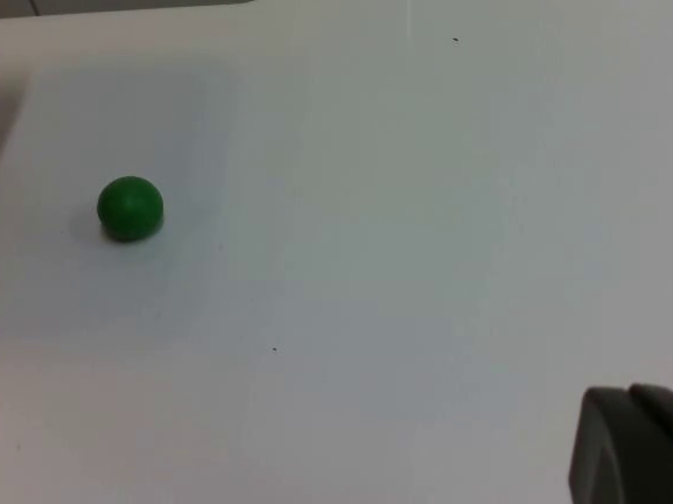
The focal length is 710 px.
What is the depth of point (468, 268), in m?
0.492
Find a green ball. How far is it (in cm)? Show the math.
Pixel: (130, 203)
Endpoints: (130, 176), (130, 240)
Size in the image = 240 - 176 = 64 px
Physical size ~ 4.5 cm
Depth = focal length * physical size / size in the image = 710 * 4.5 / 64 = 49.9 cm
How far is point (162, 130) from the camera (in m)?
0.596
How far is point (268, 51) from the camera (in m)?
0.667
